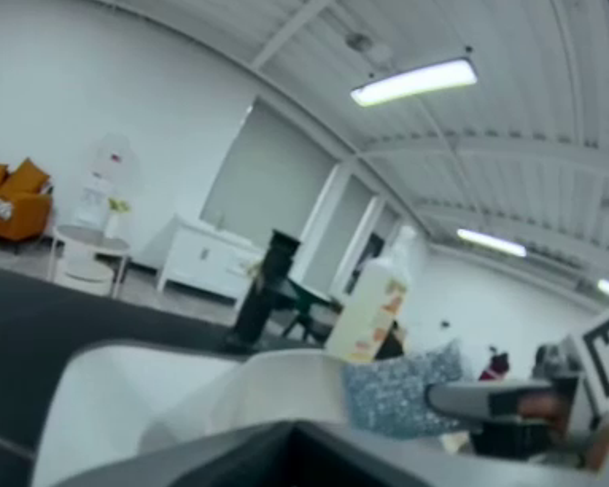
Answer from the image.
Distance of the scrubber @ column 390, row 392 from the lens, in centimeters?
approximately 19.1 cm
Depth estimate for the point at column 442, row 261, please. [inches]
approximately 185.3 in
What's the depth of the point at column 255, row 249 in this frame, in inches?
approximately 107.0 in
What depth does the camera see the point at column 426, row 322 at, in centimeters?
approximately 433.9 cm
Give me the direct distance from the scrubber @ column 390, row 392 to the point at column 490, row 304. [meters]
approximately 4.948 m
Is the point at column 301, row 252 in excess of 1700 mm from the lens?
yes
